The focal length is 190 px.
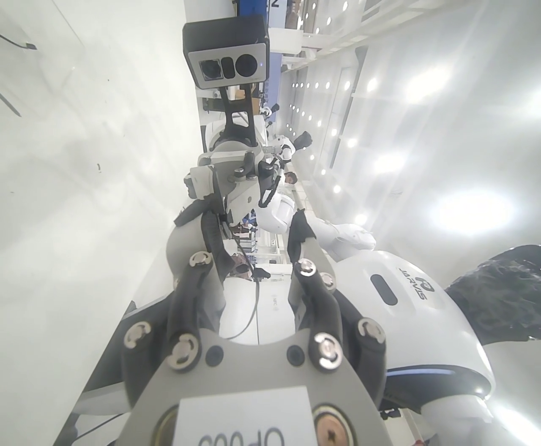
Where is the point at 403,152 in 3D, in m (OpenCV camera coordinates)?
(3.076, -1.495, 4.058)

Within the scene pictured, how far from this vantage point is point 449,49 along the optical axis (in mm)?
3276

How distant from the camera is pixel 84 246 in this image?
23.0 centimetres

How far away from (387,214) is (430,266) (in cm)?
133.4

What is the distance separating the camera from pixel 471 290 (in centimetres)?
42.8

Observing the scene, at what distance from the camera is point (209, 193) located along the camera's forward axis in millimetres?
133

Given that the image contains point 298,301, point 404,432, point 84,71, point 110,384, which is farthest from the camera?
point 404,432

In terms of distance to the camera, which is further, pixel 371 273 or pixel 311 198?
pixel 311 198

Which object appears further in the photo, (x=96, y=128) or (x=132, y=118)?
(x=132, y=118)

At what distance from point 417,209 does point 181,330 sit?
5035mm

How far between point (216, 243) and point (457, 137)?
4.87 meters

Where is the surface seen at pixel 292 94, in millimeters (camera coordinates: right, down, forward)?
(1058, -4129, 6130)

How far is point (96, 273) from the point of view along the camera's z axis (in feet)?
0.82

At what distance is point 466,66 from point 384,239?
132.03 inches

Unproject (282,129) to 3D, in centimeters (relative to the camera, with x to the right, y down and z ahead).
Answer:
(76.6, -315.9, 644.5)

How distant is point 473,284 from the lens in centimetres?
43.3

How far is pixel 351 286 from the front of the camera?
0.41 metres

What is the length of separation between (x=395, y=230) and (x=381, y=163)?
5.349 feet

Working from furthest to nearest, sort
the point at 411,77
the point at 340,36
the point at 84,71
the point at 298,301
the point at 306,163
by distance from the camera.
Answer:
the point at 306,163 > the point at 340,36 > the point at 411,77 > the point at 84,71 > the point at 298,301

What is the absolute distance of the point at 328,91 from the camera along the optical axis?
18.901 ft

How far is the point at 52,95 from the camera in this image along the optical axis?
0.619 feet

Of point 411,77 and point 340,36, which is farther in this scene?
point 340,36

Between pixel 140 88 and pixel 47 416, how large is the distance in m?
0.46
